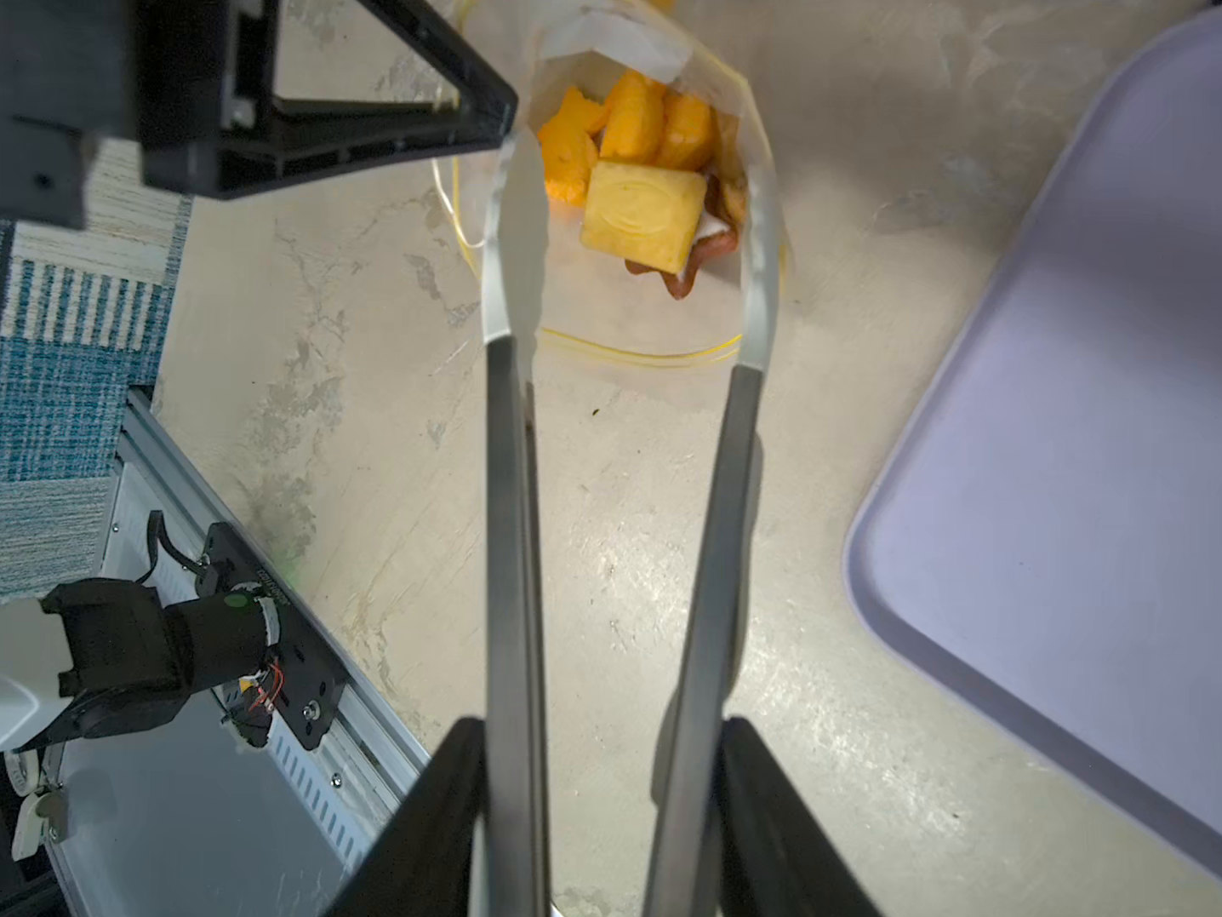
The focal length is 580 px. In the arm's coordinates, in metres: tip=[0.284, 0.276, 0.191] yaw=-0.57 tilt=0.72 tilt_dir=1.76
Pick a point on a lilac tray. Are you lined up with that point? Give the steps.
Lilac tray: pixel (1136, 551)
Where the gripper would land if lowered vertically: (607, 760)
Error right in the image ≈ 0.103 m
Error up in the image ≈ 0.020 m
Image right, in the arm's axes = (cos(yaw), sin(yaw)) = (cos(-0.57), sin(-0.57)) = (0.842, -0.540)
Image up, in the arm's axes = (-sin(yaw), cos(yaw)) = (0.540, 0.842)
Move = error right * image right + error up * image up = 0.103 * (0.842, -0.540) + 0.020 * (0.540, 0.842) = (0.098, -0.039) m
Goal = tip + move = (0.284, 0.276) + (0.098, -0.039) = (0.382, 0.237) m
Distance to move = sqrt(0.098^2 + (-0.039)^2) = 0.105 m
Lined up (within 0.02 m)? 0.105 >= 0.02, so no
